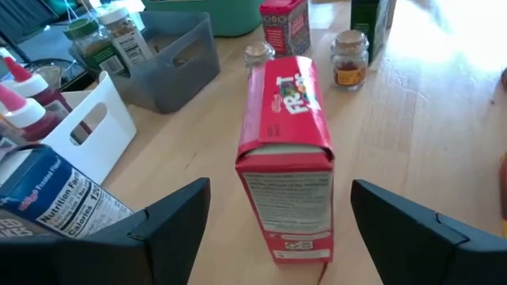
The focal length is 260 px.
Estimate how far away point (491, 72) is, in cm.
27.9
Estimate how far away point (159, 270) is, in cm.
6.5
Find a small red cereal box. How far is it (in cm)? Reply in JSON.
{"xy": [283, 13], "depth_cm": 32.1}
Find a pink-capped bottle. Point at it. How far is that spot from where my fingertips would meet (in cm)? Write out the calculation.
Where the fingertips would meet: pixel (279, 189), depth: about 11.0 cm
Pink-capped bottle: pixel (27, 115), depth: about 23.2 cm
Forward = object depth - fingertip depth = 23.2 - 11.0 = 12.2 cm
Right of the fingertips: about -21.9 cm
Down from the fingertips: about -4.6 cm
Straight-line distance = sqrt(forward^2 + right^2 + down^2) = sqrt(12.2^2 + (-21.9)^2 + (-4.6)^2) = 25.5 cm
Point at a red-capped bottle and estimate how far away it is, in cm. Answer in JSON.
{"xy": [28, 84], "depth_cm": 27.3}
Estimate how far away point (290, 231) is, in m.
0.137
